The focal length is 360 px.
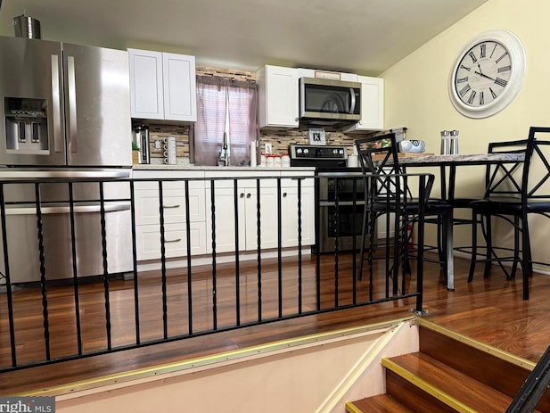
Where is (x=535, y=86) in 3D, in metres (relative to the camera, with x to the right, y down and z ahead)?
(2.08, -0.95, 2.93)

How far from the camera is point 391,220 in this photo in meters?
4.20

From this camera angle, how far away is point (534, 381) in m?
0.80

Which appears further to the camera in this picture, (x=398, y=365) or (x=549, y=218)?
(x=549, y=218)

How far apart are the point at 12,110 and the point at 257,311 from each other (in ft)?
7.45

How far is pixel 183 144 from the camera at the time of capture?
3815 mm

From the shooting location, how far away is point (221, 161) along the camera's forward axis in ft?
12.5

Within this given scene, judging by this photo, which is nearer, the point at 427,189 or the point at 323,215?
the point at 427,189

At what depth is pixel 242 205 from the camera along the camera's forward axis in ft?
11.3

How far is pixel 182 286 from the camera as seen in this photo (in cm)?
264

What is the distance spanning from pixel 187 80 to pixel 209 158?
82 cm

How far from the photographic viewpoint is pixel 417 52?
3.97 m

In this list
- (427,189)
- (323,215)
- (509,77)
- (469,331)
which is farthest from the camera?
(323,215)

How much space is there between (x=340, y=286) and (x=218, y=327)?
113cm

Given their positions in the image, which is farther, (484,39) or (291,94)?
(291,94)

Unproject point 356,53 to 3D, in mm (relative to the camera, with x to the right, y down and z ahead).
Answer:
(888, -1680, 3998)

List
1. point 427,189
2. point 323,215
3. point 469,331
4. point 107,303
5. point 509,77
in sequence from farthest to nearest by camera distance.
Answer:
1. point 323,215
2. point 509,77
3. point 427,189
4. point 469,331
5. point 107,303

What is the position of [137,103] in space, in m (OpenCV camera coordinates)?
(-1.24, -0.92, 3.26)

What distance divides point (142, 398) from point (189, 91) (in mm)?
2721

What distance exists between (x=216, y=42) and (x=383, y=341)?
301 cm

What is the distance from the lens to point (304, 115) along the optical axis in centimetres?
396

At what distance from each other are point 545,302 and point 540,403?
3.29 ft

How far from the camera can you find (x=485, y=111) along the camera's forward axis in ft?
10.8
